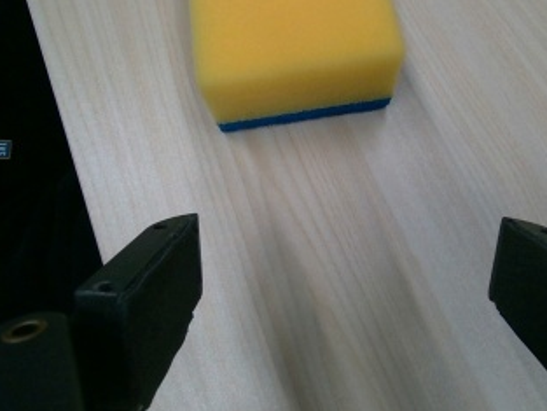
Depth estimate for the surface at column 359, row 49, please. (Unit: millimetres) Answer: 123 mm
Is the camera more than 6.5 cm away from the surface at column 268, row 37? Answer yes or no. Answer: yes
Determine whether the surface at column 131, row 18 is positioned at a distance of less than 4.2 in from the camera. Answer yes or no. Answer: no
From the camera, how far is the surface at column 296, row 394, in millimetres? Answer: 129 mm
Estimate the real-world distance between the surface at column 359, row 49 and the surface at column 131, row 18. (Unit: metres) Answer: 0.112 m
